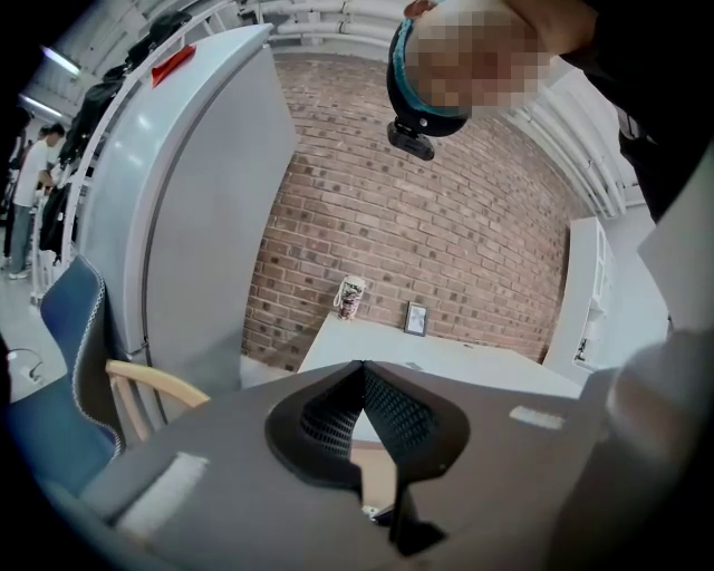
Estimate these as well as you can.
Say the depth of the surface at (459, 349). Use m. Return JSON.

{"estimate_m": 0.670}

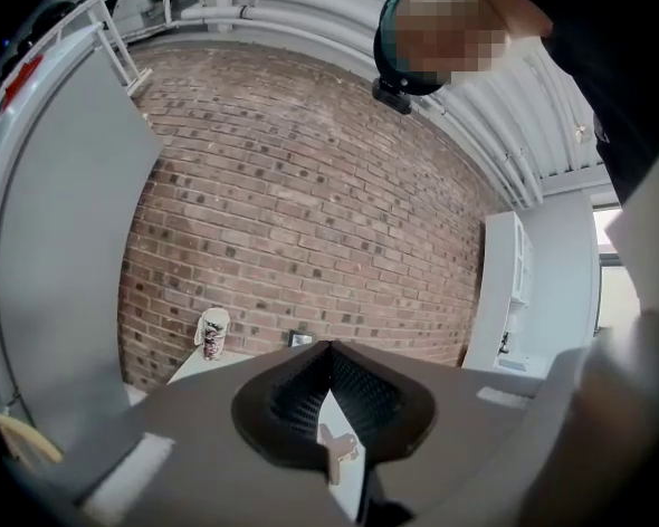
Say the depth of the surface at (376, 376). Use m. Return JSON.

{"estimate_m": 0.065}

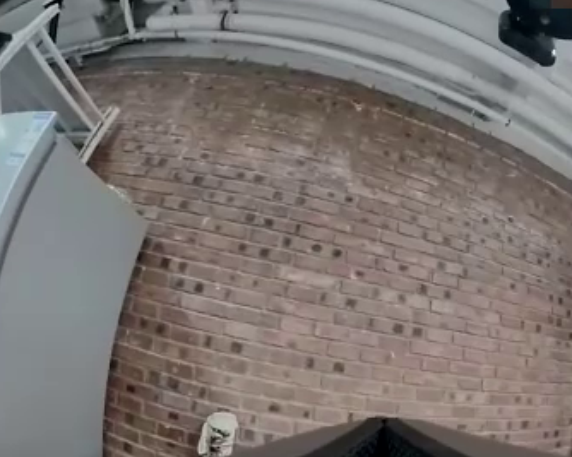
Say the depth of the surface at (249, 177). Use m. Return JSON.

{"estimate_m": 1.078}

